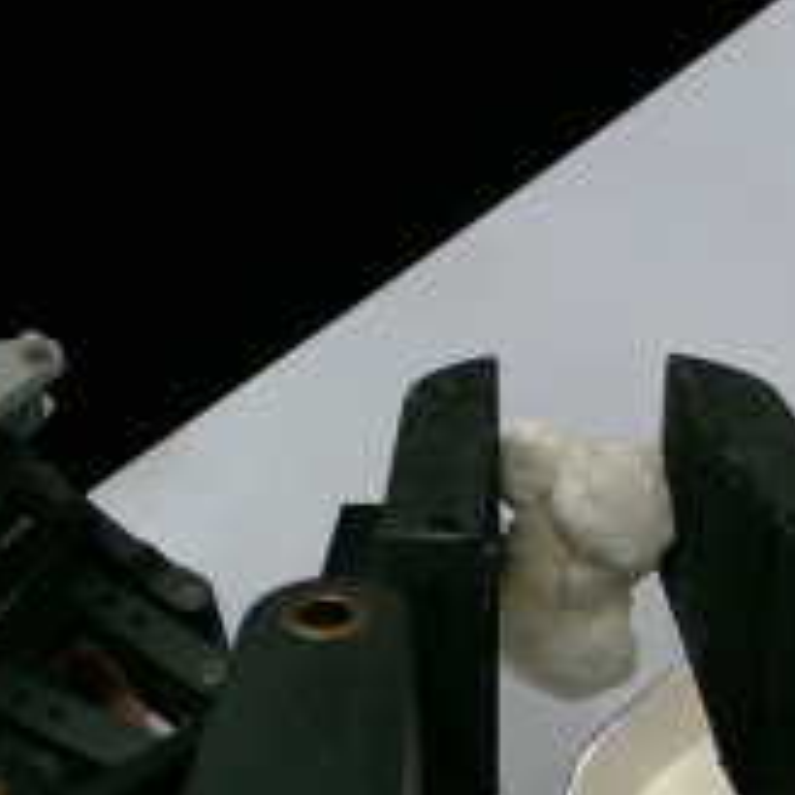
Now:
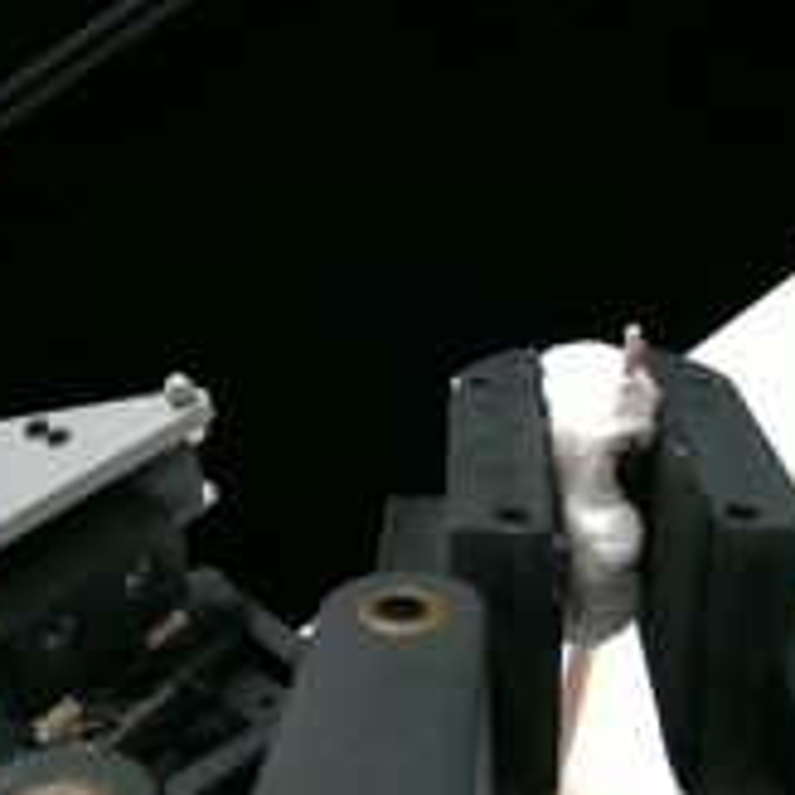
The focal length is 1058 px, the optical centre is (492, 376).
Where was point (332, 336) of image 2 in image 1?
[134, 156]
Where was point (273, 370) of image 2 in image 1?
[72, 190]
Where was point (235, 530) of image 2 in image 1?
hidden
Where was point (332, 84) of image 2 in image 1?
out of view
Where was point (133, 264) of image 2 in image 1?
out of view
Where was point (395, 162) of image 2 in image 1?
out of view
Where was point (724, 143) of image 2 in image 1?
out of view
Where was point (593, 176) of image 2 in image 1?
out of view
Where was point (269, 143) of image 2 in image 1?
out of view
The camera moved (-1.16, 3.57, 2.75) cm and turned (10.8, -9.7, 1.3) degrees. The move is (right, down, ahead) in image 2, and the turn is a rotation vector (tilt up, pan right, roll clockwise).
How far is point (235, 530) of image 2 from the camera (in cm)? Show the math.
In image 1: hidden, so can't triangulate
Depth ~ 120.0 cm
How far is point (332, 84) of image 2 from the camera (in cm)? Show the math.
In image 1: out of view, so can't triangulate
Depth ~ 112.2 cm
